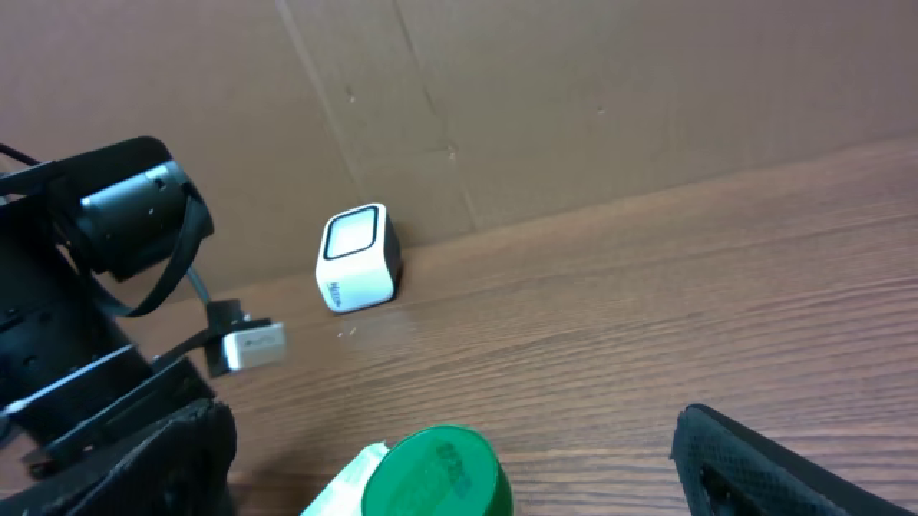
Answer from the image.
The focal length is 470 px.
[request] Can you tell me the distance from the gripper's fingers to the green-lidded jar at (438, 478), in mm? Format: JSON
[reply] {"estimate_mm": 131}
